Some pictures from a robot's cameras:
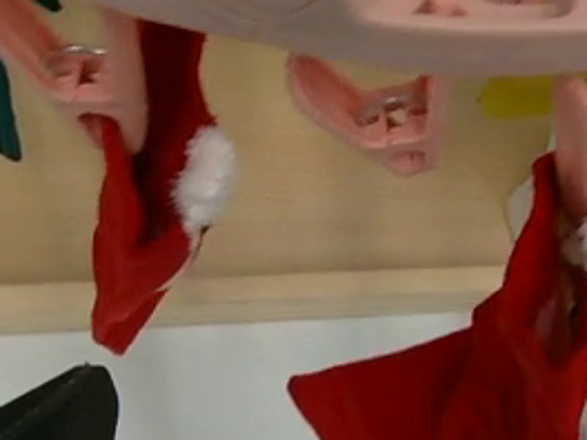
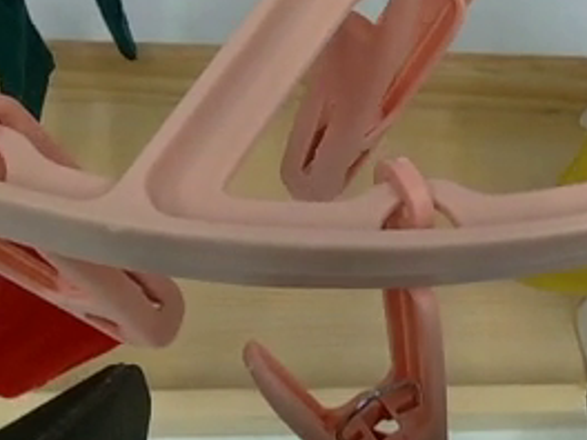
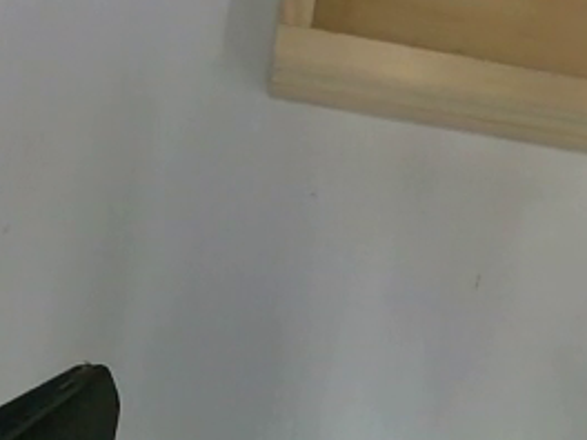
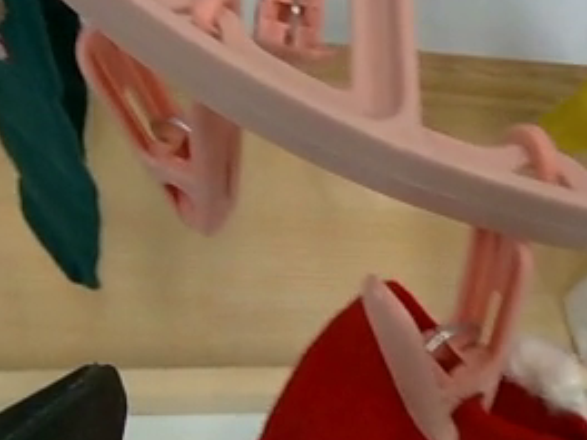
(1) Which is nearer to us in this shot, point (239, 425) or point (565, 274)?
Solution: point (239, 425)
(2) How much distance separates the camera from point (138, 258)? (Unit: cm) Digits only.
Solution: 55.0
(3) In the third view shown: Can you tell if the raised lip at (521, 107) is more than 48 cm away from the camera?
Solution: No.
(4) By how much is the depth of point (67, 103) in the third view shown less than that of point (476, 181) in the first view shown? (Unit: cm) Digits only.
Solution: 19.7
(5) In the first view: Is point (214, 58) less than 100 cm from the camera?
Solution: Yes.
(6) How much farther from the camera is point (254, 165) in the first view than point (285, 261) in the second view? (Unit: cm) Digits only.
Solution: 46.8
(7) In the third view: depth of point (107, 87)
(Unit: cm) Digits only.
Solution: 41.0
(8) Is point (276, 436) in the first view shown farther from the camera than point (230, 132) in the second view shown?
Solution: Yes.
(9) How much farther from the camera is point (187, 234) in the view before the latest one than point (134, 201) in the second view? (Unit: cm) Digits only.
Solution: 28.2
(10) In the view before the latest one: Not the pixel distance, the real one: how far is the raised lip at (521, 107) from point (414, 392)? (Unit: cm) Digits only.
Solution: 13.4
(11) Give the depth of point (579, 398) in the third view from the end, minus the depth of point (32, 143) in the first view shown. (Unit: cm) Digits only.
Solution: -8.6
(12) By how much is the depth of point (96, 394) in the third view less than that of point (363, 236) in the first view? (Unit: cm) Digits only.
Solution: 43.2
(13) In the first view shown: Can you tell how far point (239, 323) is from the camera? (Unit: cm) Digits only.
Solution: 54.2
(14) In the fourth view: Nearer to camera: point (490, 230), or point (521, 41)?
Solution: point (490, 230)
